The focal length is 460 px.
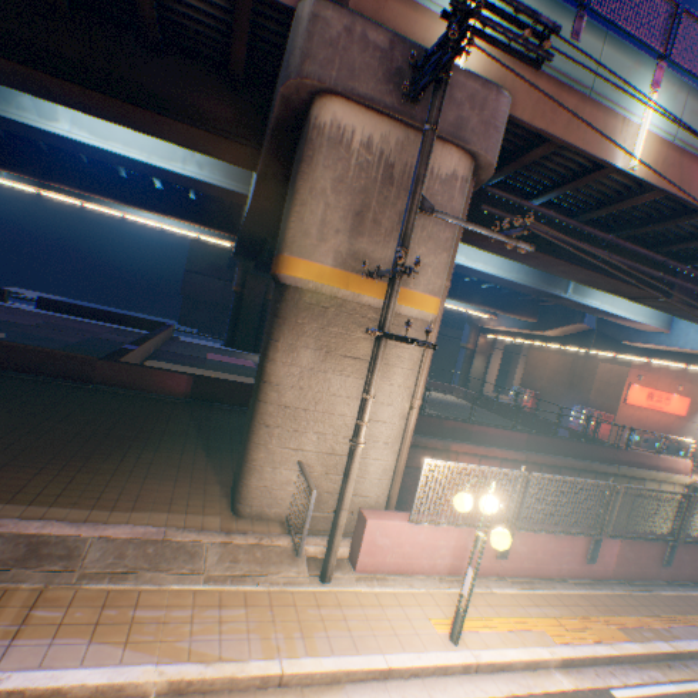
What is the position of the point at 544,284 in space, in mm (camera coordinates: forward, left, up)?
(20818, -9226, 2986)

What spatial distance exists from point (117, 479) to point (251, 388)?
8460 mm

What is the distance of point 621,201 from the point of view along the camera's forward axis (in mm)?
12582

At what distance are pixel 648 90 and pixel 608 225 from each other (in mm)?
4951

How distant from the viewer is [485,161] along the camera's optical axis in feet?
29.8

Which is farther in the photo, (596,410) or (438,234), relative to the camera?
(596,410)

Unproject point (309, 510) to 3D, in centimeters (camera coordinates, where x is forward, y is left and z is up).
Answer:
(737, 61, -266)

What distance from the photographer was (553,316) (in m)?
32.1

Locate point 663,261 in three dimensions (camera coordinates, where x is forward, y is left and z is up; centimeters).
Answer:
(1526, -1104, 305)

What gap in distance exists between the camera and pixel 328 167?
829 centimetres

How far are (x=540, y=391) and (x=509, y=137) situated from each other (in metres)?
34.1

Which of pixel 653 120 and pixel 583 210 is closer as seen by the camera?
pixel 653 120

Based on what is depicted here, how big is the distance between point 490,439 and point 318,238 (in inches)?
611

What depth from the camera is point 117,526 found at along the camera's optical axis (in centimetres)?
738

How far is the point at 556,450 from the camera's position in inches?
854

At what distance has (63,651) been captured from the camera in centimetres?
504

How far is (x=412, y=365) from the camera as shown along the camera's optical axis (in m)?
9.18

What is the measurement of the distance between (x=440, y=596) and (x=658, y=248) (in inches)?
549

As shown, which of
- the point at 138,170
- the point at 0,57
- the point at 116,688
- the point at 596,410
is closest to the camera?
the point at 116,688

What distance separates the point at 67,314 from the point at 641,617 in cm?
3870

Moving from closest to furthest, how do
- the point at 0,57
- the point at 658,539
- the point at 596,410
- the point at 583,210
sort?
the point at 658,539 → the point at 0,57 → the point at 583,210 → the point at 596,410

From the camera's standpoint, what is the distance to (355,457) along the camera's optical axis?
7.12 meters

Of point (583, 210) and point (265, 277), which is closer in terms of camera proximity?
point (583, 210)
